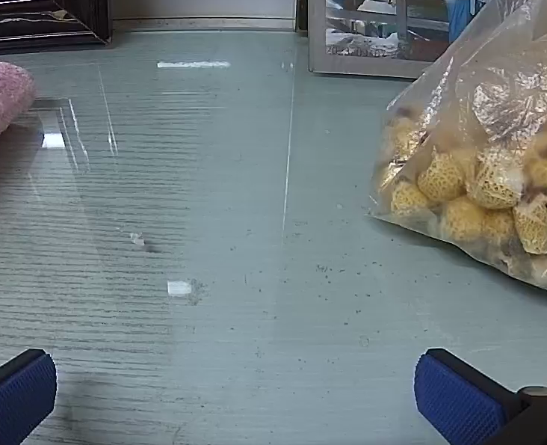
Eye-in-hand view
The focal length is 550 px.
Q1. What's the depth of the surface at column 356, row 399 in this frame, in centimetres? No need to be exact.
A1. 15 cm, roughly.

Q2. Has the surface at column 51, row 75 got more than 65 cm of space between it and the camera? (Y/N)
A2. N

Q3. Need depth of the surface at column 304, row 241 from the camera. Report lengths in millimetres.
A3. 207 mm.

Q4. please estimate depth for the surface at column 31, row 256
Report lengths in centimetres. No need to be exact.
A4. It's roughly 20 cm from the lens.

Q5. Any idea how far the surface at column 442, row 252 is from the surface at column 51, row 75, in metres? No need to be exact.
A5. Somewhere around 0.25 m.

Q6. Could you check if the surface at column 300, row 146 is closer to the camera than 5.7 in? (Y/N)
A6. N

